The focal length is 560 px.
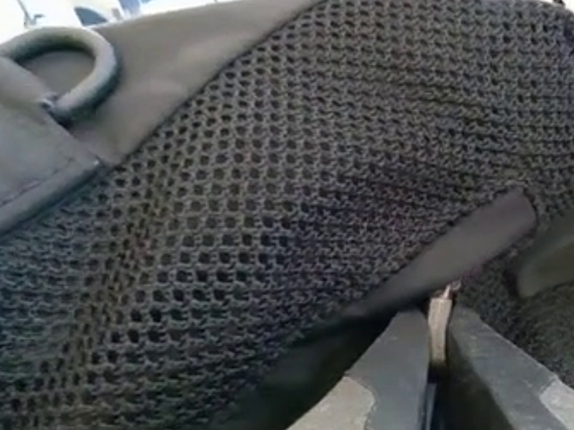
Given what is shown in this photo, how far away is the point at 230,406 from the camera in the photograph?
10.0cm

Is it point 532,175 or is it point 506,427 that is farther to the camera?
point 532,175

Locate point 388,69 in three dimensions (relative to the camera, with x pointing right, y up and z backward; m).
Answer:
(0.021, 0.030, -0.114)

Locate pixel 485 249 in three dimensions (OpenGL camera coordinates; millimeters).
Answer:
(41, -7, -109)

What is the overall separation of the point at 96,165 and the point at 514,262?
8.8cm

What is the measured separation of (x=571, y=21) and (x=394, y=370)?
9.3 centimetres

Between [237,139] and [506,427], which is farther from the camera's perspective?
[237,139]

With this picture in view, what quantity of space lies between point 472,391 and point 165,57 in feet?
0.297

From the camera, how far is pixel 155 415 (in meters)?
0.095

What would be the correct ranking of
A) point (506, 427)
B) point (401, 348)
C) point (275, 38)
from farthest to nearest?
point (275, 38)
point (401, 348)
point (506, 427)

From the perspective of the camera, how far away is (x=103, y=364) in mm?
97

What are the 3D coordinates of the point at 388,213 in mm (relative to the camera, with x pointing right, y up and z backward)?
(20, 0, -107)

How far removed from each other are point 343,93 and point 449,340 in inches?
2.12

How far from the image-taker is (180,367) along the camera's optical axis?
9.7cm

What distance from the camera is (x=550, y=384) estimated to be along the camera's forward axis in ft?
0.226

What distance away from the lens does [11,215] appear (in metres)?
0.104

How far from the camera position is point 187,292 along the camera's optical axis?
9.9 cm

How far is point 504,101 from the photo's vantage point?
0.370 feet

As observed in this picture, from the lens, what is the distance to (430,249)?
0.107 meters

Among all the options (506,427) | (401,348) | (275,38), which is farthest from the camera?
(275,38)

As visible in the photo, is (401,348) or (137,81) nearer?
(401,348)

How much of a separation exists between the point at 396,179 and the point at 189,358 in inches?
1.99

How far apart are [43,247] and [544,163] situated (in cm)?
9.9
